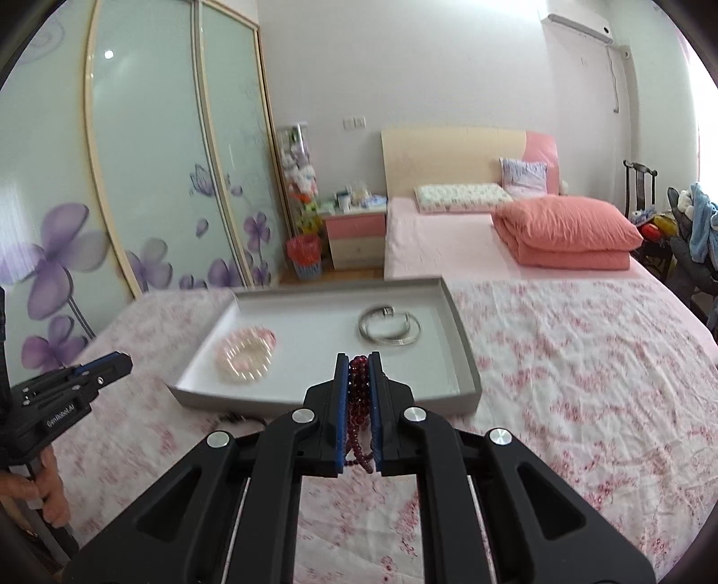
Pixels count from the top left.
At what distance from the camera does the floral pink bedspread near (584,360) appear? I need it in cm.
approximately 23.6 centimeters
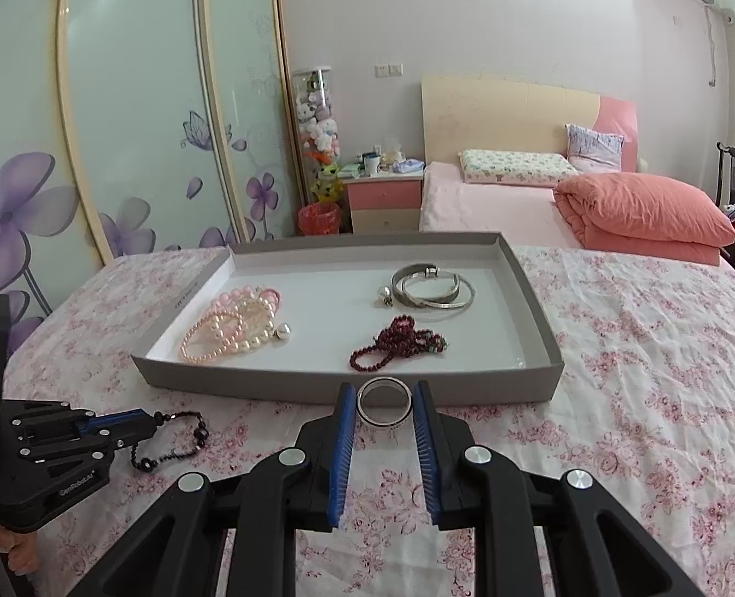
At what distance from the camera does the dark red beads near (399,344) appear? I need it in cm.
approximately 24.8 centimeters
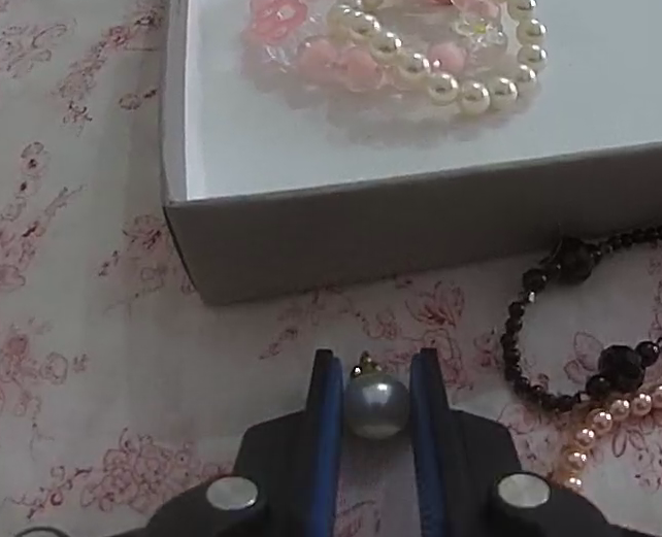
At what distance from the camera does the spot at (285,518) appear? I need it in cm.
approximately 7.7 centimeters
